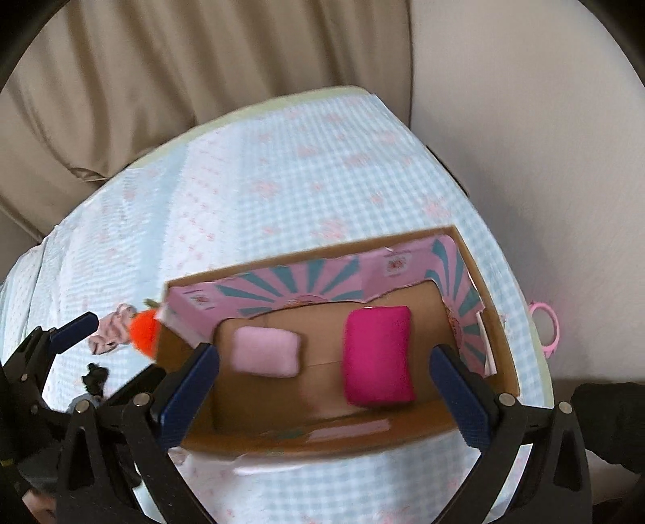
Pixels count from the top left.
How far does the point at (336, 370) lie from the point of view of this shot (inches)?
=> Approximately 10.4 in
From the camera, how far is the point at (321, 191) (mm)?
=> Approximately 395 mm
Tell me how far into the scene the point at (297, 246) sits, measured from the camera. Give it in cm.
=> Approximately 35.5 cm
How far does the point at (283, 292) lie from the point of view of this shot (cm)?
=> Approximately 27.3 cm
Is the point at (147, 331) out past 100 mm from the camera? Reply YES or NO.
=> YES
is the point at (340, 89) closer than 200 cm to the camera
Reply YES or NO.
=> YES
